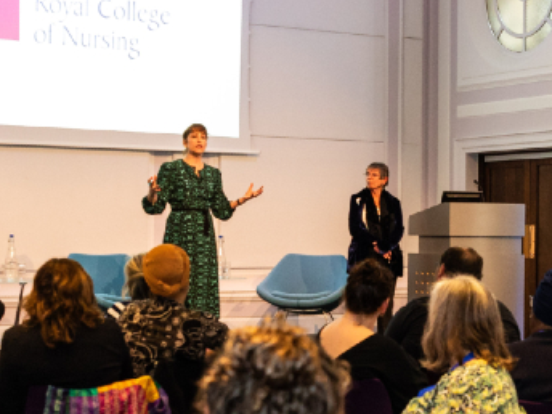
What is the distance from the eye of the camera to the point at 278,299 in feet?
29.9

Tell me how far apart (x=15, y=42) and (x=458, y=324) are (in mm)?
6573

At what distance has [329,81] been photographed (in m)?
10.3

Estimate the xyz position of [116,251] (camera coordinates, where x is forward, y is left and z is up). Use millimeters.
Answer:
(9452, 1373, -381)

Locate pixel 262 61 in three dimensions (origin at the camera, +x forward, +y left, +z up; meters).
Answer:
(10.02, 0.12, 1.33)

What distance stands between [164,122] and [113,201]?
0.81 m

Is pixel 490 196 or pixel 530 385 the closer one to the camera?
pixel 530 385

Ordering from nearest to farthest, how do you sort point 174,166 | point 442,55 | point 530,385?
1. point 530,385
2. point 174,166
3. point 442,55

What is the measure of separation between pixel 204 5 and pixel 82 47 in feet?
3.86

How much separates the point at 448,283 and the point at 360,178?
7276mm

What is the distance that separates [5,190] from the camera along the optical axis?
903 cm

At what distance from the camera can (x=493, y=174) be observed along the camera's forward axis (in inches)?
414

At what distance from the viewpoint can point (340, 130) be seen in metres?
10.4

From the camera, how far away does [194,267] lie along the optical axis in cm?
700

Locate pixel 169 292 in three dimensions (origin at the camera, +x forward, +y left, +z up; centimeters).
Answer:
(390, 38, -31)

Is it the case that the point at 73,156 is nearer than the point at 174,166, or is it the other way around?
the point at 174,166

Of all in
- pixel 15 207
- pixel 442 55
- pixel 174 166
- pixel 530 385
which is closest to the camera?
pixel 530 385

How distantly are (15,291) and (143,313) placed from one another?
5414 millimetres

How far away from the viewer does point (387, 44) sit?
418 inches

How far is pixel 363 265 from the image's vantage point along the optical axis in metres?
4.09

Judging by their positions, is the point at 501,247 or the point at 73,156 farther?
the point at 73,156

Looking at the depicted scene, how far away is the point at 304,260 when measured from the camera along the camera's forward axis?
967 centimetres

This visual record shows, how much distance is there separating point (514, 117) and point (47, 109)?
417 cm
